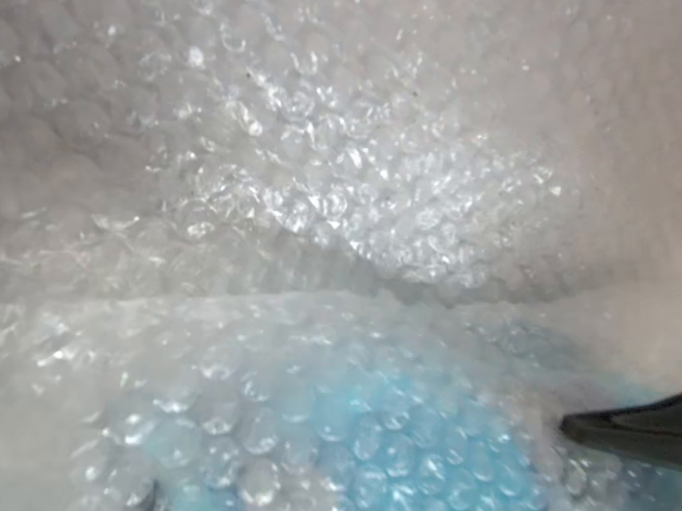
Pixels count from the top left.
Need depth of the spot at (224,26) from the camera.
Approx. 11 centimeters

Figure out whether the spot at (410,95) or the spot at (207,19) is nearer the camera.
The spot at (207,19)

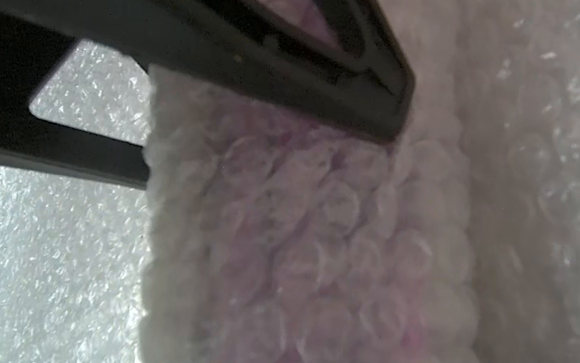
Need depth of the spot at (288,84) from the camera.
Approx. 8 centimeters

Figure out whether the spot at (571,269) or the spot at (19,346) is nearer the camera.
The spot at (571,269)

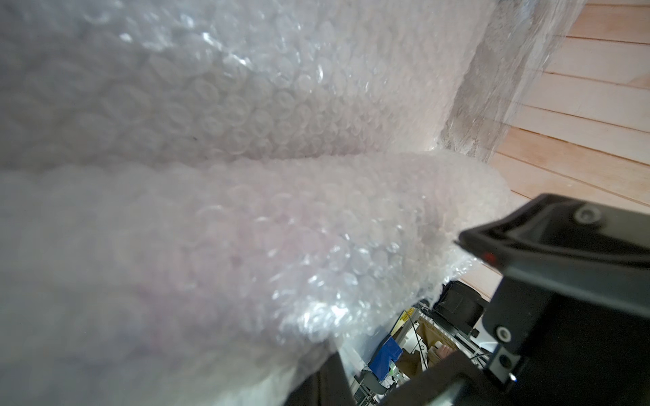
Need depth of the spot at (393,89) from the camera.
Approx. 13 centimeters

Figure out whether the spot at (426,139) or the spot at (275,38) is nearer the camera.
The spot at (275,38)

